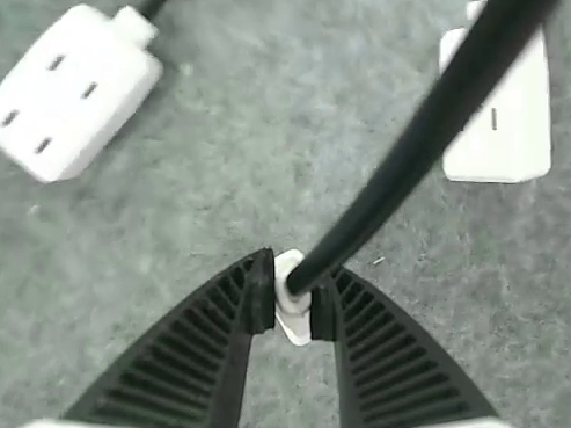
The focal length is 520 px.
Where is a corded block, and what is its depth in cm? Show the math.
Position in the image: (66, 88)
Edge pixels: (13, 160), (138, 14)
Apparent size = √((138 - 13)² + (160 - 14)²) = 192 px
Physical size ≈ 6.0 cm
Depth = focal length × physical size / apparent size = 520 × 6.0 / 192 = 16.2 cm
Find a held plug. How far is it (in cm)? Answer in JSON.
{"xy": [288, 309], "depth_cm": 12.7}
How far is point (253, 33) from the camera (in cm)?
18.1
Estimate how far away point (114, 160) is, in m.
0.183
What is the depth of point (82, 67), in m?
0.161
